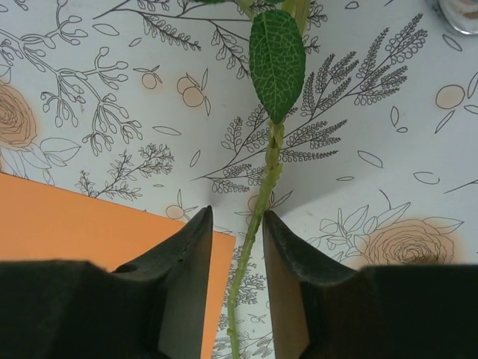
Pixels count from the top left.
[request] Were the photo printed and hung upside down on a wall, which of the loose stem @ x=263, y=187 or the green leaf @ x=276, y=60 would be seen nearer the floor?
[reply] the green leaf
[request] If a level laser beam moves upward across the image from its bottom, which of the loose stem @ x=263, y=187 or the green leaf @ x=276, y=60 does it cross first?
[reply] the loose stem
[request] If a portrait-mode effect kept the foreground crisp and blurred the background, which of the loose stem @ x=263, y=187 or the green leaf @ x=276, y=60 would end up blurrier?
[reply] the loose stem
